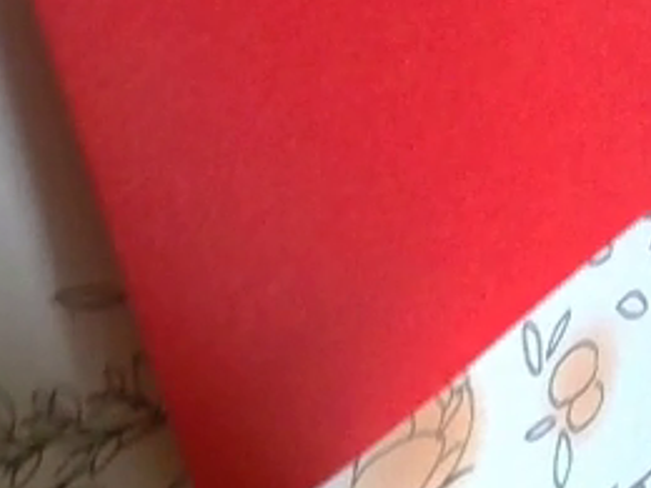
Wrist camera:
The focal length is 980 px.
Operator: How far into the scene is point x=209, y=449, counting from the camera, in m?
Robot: 0.082 m.
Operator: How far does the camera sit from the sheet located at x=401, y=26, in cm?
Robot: 8.3 cm.
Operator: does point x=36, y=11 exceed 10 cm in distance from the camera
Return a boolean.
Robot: False
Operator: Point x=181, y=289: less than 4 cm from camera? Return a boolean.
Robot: False
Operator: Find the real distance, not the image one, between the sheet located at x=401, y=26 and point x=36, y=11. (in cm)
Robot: 3.2 cm.
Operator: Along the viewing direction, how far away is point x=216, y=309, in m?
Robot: 0.079 m.
